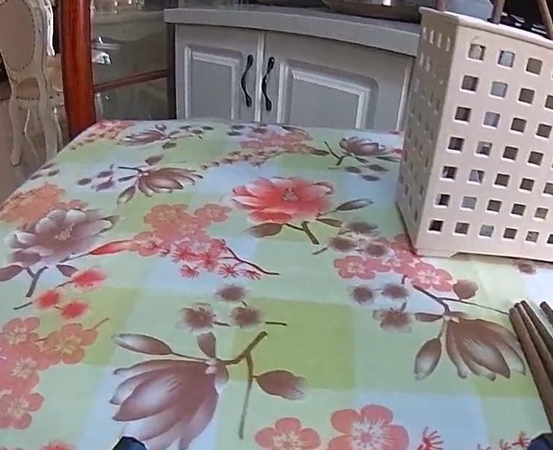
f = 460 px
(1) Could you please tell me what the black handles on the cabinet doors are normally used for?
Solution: They are used for pulling the cabinet doors open and pushing them closed.
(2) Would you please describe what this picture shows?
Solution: A table with a green and white floral tablecloth holds a cream plastic basket with square holes and some brown sticks, with pale cabinets and an ornate chair in the background.
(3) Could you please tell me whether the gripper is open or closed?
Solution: It appears open.
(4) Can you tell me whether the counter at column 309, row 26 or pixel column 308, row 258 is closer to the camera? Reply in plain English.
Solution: That would be pixel column 308, row 258.
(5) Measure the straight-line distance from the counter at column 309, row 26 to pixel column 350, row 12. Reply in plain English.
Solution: Around 0.235 meters, point to point.
